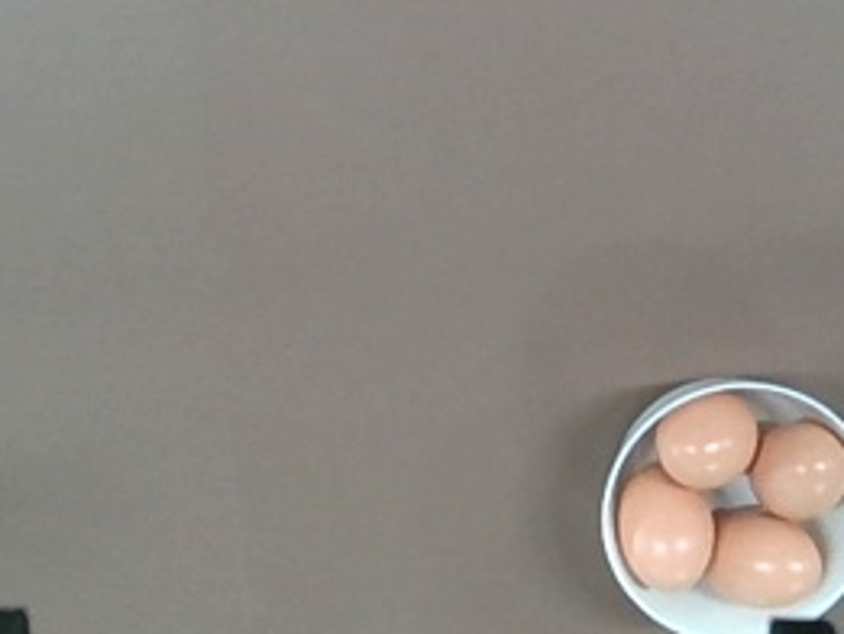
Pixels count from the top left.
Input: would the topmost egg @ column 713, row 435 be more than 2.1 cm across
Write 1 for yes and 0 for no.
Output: 1
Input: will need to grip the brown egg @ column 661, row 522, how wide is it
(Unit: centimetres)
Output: 4.0 cm
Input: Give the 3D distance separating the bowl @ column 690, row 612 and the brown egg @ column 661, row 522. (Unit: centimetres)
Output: 4.5 cm
